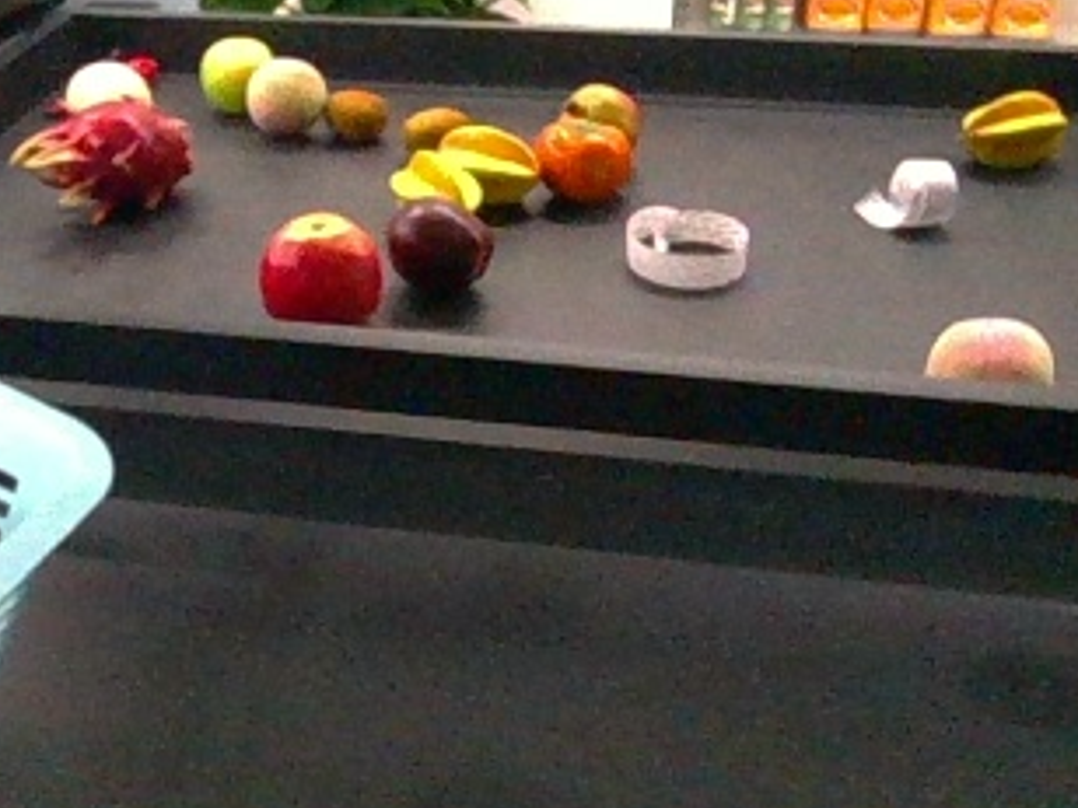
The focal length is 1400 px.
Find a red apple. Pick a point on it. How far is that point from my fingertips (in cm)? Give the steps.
Where the fingertips would meet: pixel (502, 687), depth ~ 10.0 cm
Red apple: pixel (316, 267), depth ~ 105.5 cm
Ahead = object depth - fingertip depth = 105.5 - 10.0 = 95.5 cm
Right of the fingertips ~ -6.6 cm
Down from the fingertips ~ -10.3 cm
Distance = sqrt(ahead**2 + right**2 + down**2) = sqrt(95.5**2 + (-6.6)**2 + (-10.3)**2) = 96.3 cm
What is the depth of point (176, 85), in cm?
157.8
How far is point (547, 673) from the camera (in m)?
0.748
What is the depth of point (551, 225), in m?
1.242
